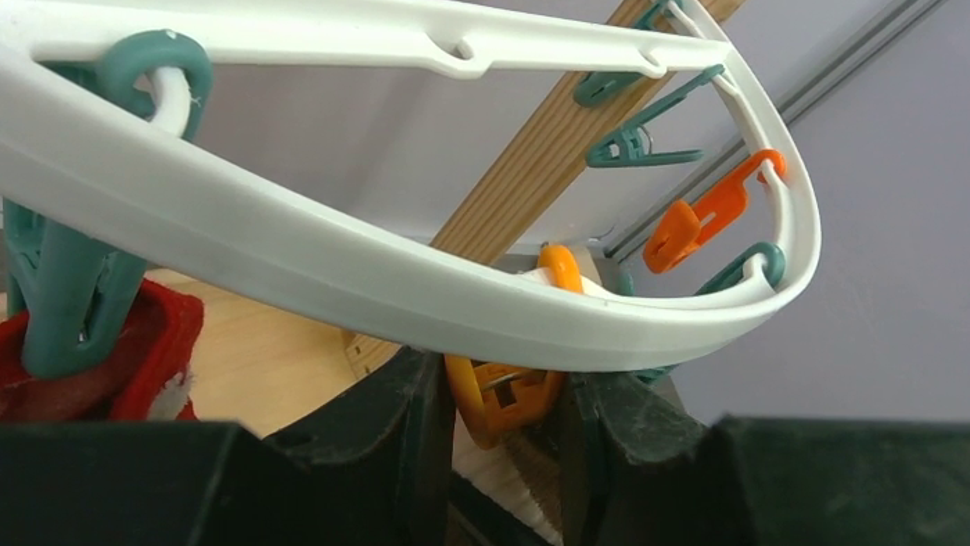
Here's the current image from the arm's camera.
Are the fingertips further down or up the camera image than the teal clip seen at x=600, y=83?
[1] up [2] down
2

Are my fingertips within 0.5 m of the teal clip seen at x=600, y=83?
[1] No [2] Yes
2

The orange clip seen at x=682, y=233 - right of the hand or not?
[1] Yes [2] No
1

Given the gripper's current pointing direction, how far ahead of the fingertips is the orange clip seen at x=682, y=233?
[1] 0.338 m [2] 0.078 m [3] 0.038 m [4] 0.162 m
2

